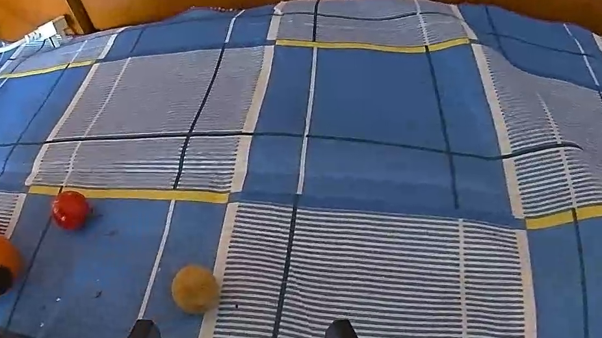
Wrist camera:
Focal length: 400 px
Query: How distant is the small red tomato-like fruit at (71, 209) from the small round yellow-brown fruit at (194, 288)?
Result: approx 10.5 cm
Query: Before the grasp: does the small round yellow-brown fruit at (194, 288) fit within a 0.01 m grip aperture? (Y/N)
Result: N
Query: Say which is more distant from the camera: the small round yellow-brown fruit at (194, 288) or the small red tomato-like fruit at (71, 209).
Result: The small red tomato-like fruit is further.
